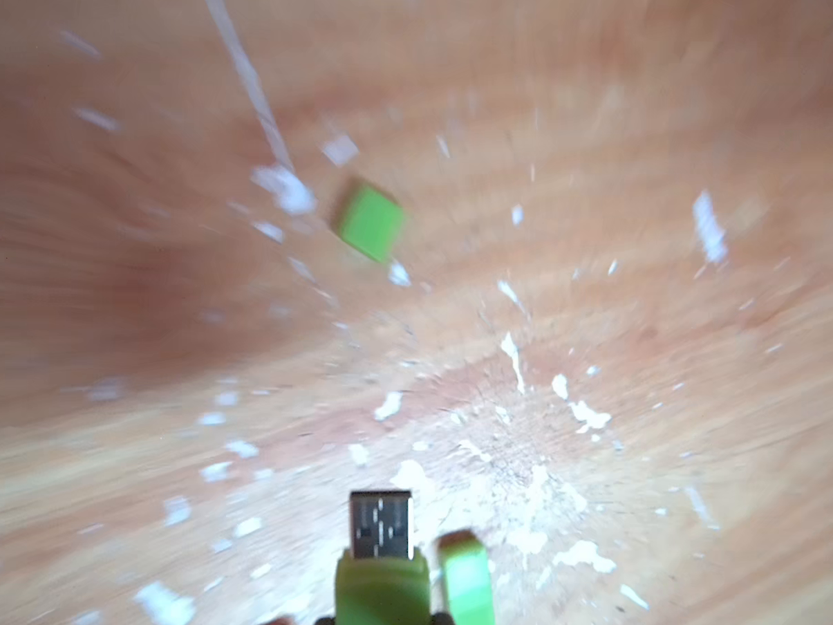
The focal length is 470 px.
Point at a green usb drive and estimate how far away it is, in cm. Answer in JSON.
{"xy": [383, 584], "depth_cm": 8.6}
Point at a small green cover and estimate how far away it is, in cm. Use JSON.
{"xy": [374, 215], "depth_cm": 15.6}
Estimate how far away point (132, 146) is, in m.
0.139
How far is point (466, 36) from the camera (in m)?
0.159
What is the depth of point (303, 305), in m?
0.159
